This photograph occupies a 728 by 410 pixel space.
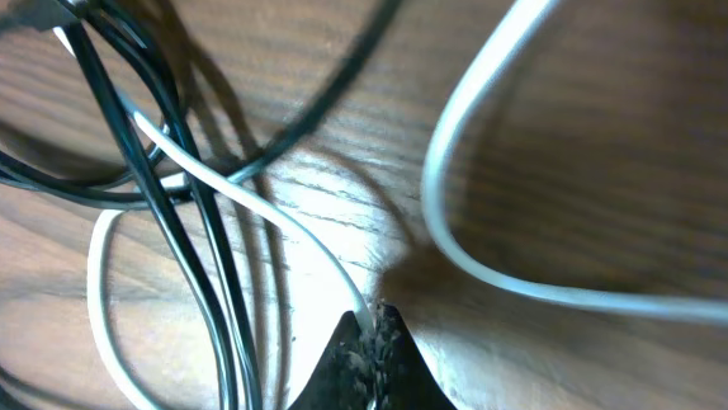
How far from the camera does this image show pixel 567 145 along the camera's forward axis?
0.283 ft

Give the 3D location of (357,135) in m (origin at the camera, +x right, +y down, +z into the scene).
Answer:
(-0.002, -0.016, 0.097)

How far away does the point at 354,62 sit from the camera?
94 millimetres

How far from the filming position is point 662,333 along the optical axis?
88mm

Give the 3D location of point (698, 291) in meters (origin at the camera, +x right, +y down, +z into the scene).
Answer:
(0.069, 0.018, 0.085)

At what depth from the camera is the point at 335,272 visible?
103mm

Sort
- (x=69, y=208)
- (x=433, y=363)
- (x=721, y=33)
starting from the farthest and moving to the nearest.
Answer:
(x=69, y=208) → (x=433, y=363) → (x=721, y=33)

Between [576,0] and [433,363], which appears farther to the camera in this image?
[433,363]

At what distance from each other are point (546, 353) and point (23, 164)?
0.155 meters

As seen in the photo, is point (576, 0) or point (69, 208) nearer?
point (576, 0)

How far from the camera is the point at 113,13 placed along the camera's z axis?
102mm

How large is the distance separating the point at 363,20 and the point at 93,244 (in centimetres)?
10.4

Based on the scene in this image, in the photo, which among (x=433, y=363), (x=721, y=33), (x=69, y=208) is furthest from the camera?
(x=69, y=208)

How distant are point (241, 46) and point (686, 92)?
96 millimetres

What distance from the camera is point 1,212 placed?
13.2 cm

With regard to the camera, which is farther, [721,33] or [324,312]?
[324,312]

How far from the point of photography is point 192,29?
103mm

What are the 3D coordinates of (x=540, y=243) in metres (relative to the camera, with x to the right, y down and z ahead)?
(0.039, 0.008, 0.091)

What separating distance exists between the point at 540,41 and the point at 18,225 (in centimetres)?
16.1

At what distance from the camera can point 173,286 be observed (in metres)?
0.120

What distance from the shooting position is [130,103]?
110 mm

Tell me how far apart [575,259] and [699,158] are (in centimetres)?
3.0

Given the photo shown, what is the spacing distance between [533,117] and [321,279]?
6.3 centimetres
